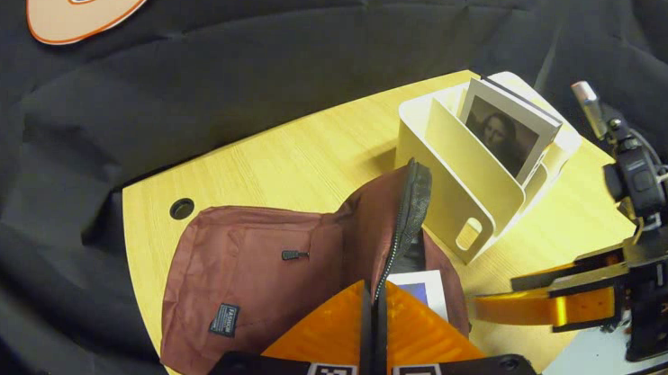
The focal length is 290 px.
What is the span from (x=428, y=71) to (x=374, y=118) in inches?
10.55

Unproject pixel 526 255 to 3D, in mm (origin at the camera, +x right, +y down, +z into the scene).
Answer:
(347, 151, 431)

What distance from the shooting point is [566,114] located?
973 millimetres

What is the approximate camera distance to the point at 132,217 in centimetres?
51.8

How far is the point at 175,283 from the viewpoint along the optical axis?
290mm

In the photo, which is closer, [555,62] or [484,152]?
[484,152]

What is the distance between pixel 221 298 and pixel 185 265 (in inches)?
2.52

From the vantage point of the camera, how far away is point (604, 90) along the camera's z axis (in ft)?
2.493

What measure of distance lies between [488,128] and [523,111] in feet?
0.281

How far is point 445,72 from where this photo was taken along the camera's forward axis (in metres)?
0.805

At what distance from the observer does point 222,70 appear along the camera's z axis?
467 millimetres

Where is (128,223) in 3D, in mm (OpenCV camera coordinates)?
(-449, 95, 506)

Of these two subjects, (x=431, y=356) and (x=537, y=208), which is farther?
(x=537, y=208)

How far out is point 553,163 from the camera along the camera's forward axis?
452 millimetres

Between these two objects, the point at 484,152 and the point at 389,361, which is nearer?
the point at 389,361

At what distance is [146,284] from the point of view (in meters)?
0.420

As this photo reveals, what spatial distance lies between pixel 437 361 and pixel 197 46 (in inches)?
21.09

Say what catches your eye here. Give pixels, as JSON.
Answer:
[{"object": "schoolbag", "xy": [260, 274]}]
